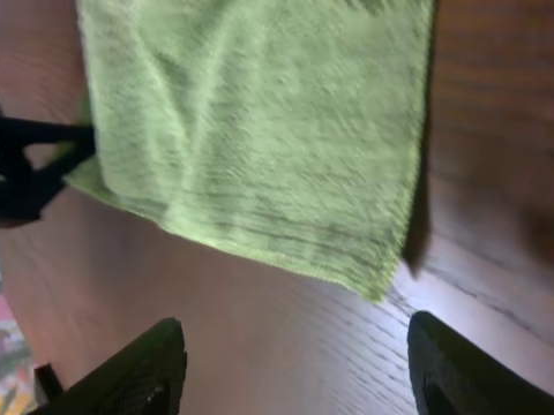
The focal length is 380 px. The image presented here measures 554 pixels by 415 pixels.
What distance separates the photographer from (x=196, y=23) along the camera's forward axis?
18.1 centimetres

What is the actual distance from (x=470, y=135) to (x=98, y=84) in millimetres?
203

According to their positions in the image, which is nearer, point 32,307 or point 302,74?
point 302,74

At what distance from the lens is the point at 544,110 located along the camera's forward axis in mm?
97

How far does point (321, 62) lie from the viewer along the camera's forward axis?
145 millimetres

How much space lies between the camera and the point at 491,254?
0.365 feet

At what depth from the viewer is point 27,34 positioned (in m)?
0.439

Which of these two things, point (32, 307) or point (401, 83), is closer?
point (401, 83)

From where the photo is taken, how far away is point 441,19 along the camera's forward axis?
113mm

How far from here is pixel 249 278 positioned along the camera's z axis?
0.197 metres

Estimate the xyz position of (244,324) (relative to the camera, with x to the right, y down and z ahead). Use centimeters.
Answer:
(-1.8, 6.4, 20.6)

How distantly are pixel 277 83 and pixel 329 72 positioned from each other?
2.9cm

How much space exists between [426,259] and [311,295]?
5.9 cm

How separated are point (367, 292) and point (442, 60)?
0.261ft

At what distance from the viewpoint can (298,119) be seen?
0.517 feet

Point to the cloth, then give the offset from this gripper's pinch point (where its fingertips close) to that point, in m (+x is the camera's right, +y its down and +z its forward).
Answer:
(257,115), offset (-0.012, -0.077, 0.080)

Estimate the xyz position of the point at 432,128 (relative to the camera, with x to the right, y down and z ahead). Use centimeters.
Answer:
(5.0, -2.6, 12.0)

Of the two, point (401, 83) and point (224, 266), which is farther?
point (224, 266)
